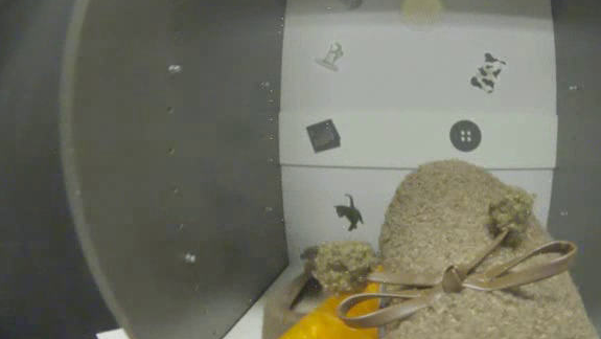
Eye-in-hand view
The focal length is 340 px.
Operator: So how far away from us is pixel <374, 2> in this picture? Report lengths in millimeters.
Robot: 339 millimeters.
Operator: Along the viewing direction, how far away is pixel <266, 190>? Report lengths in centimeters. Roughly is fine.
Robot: 38 centimeters.
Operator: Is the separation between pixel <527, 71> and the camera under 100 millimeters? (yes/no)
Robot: No.
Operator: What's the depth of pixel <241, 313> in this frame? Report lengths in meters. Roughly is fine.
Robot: 0.33 meters.
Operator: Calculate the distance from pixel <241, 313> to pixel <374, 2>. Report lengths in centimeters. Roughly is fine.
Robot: 42 centimeters.
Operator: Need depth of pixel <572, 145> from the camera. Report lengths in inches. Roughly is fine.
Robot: 10 inches.
